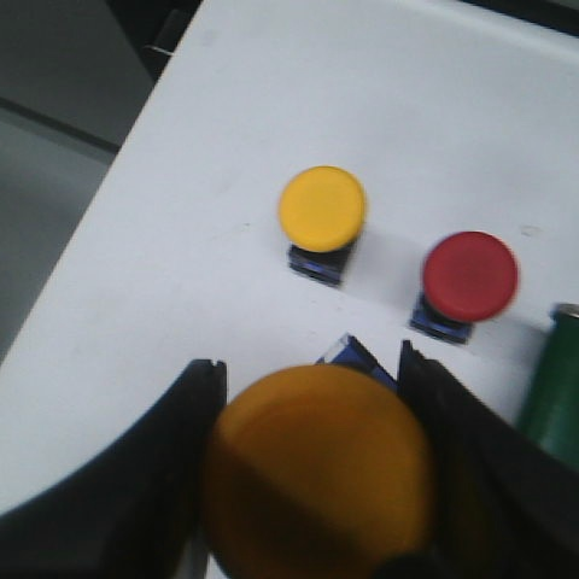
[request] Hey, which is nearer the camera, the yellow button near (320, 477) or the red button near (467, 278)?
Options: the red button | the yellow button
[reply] the yellow button
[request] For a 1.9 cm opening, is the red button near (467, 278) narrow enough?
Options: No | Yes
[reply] No
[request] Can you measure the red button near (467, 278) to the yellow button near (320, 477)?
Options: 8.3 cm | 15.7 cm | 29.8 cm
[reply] 15.7 cm
